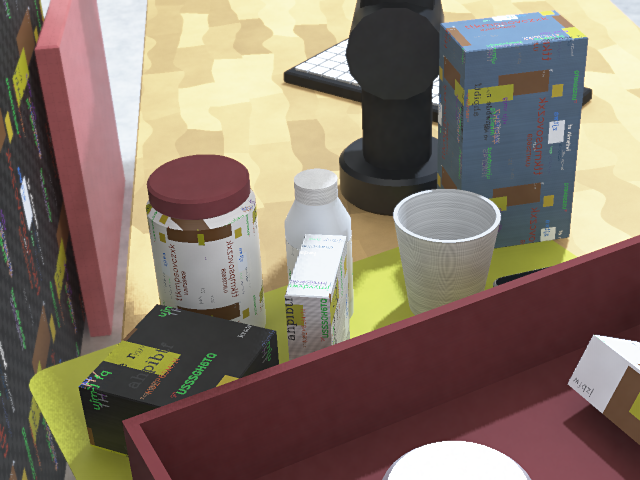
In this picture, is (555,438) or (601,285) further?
(601,285)

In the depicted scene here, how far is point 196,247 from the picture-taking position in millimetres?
682

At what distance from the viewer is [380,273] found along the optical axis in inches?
32.15

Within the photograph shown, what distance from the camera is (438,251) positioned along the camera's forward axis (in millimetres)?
712

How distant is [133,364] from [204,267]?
8.1 cm

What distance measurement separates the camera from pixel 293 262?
738 millimetres

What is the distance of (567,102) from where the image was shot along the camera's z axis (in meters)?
0.784

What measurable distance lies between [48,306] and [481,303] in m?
1.286

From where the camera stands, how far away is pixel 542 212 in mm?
831

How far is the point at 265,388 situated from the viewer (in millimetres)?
598

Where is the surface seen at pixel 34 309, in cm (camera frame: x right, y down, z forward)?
(-45.8, 11.1, 168.2)

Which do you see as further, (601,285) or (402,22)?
(402,22)

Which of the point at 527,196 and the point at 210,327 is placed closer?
the point at 210,327

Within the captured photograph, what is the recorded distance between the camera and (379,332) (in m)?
0.626

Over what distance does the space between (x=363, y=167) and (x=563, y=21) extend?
0.208m

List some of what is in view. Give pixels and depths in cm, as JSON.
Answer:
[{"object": "box", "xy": [318, 296], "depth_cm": 64.1}, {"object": "jar", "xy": [206, 238], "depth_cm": 67.9}]

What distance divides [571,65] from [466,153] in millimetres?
99

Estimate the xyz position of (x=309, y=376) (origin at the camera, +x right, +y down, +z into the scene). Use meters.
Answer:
(-0.006, 0.079, 0.610)
